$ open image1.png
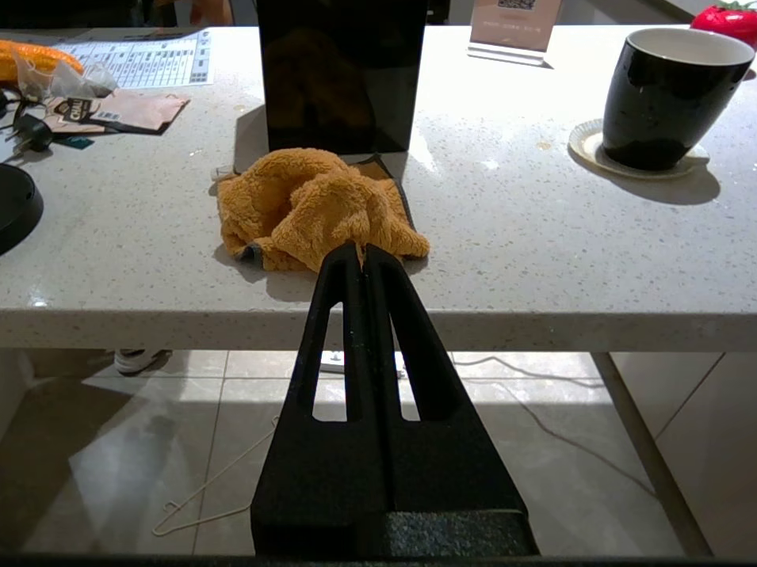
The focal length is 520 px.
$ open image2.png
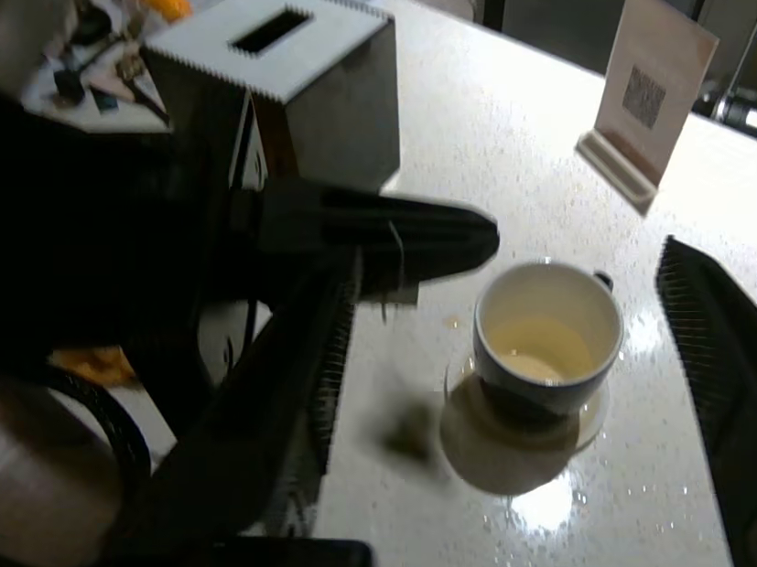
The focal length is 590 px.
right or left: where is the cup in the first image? right
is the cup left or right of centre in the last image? right
